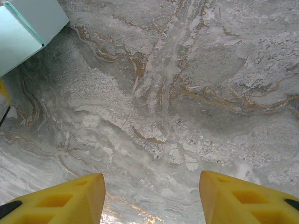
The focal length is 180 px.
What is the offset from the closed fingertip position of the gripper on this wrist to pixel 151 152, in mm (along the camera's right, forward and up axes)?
(1, 98, -7)

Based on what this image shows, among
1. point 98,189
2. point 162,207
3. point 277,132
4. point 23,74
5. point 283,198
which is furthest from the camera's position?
point 23,74

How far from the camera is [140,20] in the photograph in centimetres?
21.7

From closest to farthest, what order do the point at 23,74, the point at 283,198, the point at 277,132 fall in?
the point at 283,198 < the point at 277,132 < the point at 23,74

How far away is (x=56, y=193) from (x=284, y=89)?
0.19 metres

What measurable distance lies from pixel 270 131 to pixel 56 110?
243 millimetres

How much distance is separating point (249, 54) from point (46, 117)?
0.25 meters

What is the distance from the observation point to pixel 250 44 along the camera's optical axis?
6.94 inches

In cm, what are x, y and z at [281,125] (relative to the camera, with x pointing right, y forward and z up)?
(11.6, 16.0, -1.2)

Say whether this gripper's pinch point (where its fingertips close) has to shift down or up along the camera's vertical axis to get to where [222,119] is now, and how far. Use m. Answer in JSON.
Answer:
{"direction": "up", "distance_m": 0.028}

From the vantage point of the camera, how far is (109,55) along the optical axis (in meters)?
0.22

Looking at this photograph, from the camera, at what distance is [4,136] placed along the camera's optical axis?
0.849ft

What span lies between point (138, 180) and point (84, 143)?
0.08m

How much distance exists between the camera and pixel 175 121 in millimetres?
188

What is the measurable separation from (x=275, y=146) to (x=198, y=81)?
91mm

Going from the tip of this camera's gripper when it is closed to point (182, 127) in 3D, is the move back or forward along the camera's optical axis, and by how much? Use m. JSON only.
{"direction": "forward", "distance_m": 0.092}

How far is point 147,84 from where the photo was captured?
20.3 cm

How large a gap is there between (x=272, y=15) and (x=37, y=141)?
0.30 meters

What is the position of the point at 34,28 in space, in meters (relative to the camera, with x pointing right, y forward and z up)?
(-0.108, 0.168, 0.079)

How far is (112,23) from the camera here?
0.748ft

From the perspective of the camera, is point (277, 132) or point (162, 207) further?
point (162, 207)

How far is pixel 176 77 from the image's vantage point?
19.4cm

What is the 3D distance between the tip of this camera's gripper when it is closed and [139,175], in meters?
0.10

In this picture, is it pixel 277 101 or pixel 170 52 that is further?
pixel 170 52

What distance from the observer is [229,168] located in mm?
168

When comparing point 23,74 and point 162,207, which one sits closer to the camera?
point 162,207

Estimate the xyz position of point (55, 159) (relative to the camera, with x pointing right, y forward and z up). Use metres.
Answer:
(-0.119, 0.227, -0.059)
